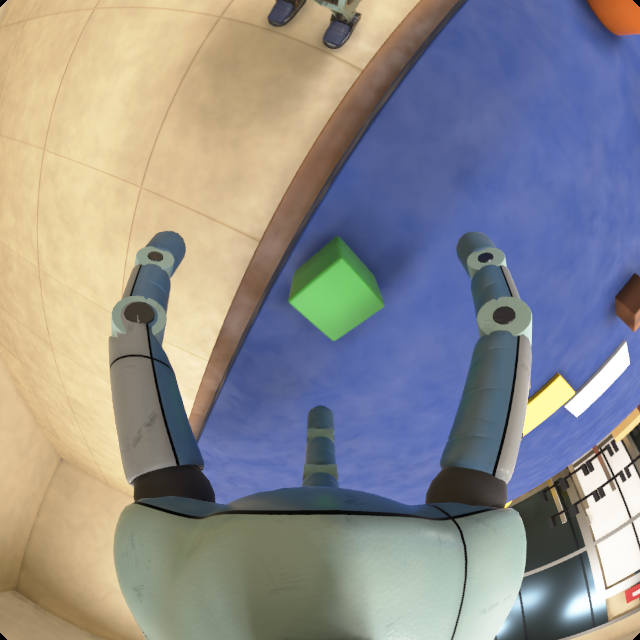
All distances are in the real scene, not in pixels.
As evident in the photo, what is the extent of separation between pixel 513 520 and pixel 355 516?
0.037 metres

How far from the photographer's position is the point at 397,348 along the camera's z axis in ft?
0.725

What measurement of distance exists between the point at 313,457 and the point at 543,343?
26.4 centimetres

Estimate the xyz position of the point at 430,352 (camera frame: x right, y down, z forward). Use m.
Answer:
(0.098, 0.029, 0.224)

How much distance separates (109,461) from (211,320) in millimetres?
3282

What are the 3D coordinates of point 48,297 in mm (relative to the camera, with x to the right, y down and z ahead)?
(-1659, -138, 1046)

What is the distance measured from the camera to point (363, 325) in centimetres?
20.7

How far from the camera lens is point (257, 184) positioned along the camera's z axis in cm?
81.4

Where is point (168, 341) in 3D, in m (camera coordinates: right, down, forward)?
(-0.765, 0.109, 1.213)

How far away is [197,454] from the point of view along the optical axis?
0.051 m

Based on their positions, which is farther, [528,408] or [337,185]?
[528,408]

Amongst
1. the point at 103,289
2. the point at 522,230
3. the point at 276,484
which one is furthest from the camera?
the point at 103,289

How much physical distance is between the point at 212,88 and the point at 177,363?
1282mm

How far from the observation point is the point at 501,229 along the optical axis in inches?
6.21

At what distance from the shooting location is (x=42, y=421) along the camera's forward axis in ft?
7.123

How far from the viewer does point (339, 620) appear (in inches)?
0.54

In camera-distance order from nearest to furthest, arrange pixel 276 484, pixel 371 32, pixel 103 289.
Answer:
pixel 276 484 < pixel 371 32 < pixel 103 289

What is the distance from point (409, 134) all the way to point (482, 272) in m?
0.102

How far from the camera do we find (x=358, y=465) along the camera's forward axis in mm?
354

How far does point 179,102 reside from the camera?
617 mm

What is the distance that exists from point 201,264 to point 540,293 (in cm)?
105.7

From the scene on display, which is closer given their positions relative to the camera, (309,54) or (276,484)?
(276,484)

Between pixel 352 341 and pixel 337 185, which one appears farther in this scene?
pixel 352 341
